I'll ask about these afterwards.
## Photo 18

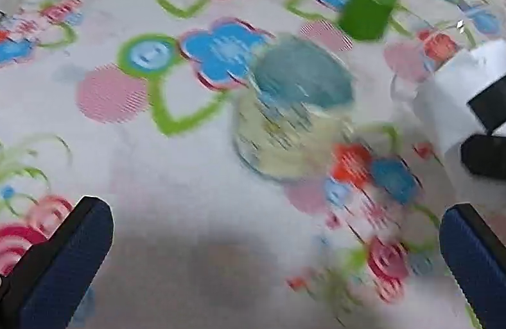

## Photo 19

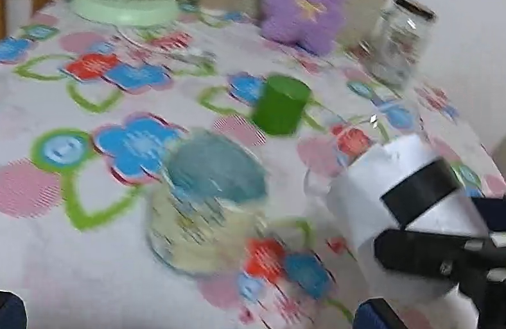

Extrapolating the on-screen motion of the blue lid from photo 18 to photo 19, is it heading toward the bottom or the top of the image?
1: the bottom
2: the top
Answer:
1: the bottom
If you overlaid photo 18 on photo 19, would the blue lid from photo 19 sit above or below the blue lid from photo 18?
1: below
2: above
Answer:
1: below
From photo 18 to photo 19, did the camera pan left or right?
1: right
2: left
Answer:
1: right
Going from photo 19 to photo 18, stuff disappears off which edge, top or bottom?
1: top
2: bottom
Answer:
1: top
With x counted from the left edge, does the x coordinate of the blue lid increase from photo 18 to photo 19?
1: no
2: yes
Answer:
1: no
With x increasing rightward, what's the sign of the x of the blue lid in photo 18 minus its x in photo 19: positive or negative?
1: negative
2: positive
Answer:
2: positive
